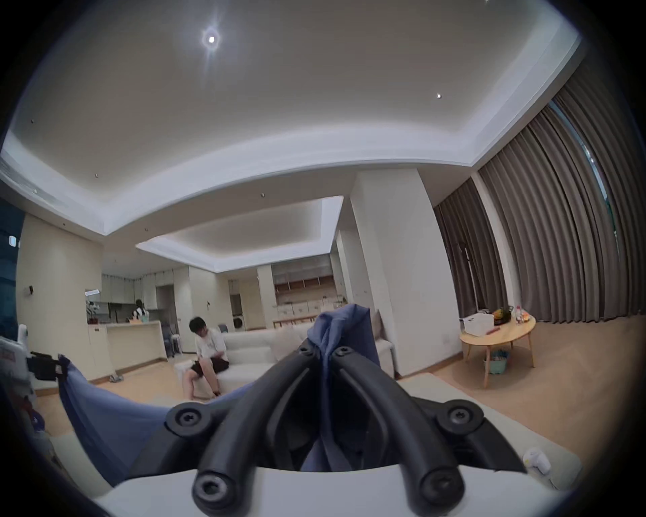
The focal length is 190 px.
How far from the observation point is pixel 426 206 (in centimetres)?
198.1

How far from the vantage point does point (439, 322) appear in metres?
1.73

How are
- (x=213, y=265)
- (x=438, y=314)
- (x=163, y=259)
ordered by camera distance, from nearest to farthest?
(x=438, y=314)
(x=163, y=259)
(x=213, y=265)

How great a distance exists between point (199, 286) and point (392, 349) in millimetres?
5363

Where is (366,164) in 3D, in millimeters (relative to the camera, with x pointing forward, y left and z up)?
(1956, -495, 1061)

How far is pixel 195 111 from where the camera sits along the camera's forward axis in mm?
1158

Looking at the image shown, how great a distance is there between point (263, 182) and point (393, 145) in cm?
166.9

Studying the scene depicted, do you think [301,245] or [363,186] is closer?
[363,186]

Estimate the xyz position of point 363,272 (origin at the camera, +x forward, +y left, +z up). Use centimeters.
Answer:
(393.9, -86.3, -29.6)

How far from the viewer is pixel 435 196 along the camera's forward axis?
305.9cm

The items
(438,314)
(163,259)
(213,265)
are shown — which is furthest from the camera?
(213,265)

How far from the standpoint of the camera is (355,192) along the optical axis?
2.34 metres

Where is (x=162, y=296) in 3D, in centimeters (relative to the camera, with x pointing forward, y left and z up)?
(448.2, 492.8, -115.2)

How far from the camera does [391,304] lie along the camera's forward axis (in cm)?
176.5

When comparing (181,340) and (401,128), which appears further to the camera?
(181,340)

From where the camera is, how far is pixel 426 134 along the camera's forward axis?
1952 millimetres

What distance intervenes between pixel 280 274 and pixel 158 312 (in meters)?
4.17

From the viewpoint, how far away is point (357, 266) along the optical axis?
156.18 inches

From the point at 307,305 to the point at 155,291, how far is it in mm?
4847

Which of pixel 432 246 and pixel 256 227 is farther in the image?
pixel 256 227

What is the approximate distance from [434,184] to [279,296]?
5.05 metres

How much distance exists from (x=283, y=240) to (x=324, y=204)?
1993mm

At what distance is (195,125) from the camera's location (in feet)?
4.30
